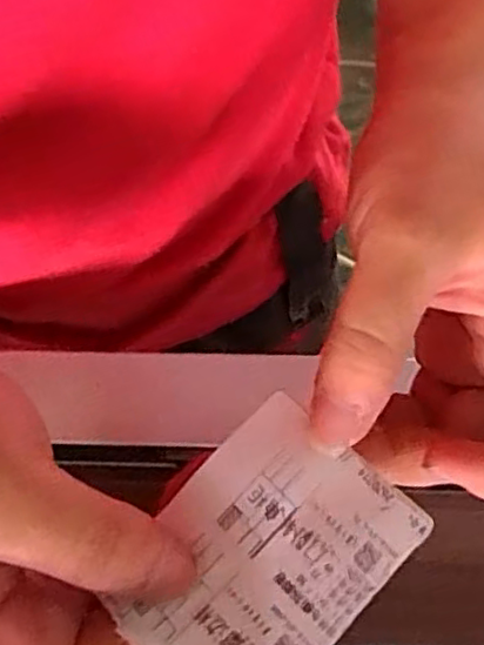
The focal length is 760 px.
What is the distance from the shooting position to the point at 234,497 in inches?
8.45

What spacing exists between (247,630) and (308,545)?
0.088ft

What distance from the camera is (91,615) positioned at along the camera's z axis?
0.678ft

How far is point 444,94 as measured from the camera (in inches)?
8.88

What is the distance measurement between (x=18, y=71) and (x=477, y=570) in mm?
233

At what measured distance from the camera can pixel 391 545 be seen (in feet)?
0.65

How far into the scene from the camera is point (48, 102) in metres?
0.24

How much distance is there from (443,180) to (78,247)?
0.17 meters

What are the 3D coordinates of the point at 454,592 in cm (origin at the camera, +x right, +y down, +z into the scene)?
(8.0, 10.2, 27.9)

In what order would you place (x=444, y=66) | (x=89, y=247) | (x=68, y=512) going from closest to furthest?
1. (x=68, y=512)
2. (x=444, y=66)
3. (x=89, y=247)

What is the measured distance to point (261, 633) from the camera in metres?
0.20

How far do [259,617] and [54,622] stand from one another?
52mm

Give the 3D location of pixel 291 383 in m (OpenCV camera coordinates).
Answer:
(0.022, 0.026, 0.322)

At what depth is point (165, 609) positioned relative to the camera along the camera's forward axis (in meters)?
0.21

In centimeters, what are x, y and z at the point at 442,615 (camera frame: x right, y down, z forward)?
(7.5, 10.9, 27.6)

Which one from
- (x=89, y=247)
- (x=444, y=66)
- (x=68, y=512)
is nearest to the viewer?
(x=68, y=512)

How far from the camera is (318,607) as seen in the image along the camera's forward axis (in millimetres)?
197

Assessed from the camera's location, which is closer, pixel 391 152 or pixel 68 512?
pixel 68 512

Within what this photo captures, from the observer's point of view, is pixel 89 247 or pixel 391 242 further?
pixel 89 247

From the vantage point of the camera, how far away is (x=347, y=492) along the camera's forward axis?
0.21 metres

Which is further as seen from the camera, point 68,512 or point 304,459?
point 304,459

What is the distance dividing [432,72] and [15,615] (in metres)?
0.19

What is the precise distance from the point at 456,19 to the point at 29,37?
129mm
